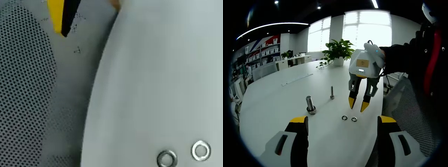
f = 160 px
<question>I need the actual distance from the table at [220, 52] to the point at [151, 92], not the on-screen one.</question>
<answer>9.9 cm</answer>
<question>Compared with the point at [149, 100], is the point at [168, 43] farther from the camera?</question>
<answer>yes</answer>
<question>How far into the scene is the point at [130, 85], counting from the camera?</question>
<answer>17.4 cm</answer>
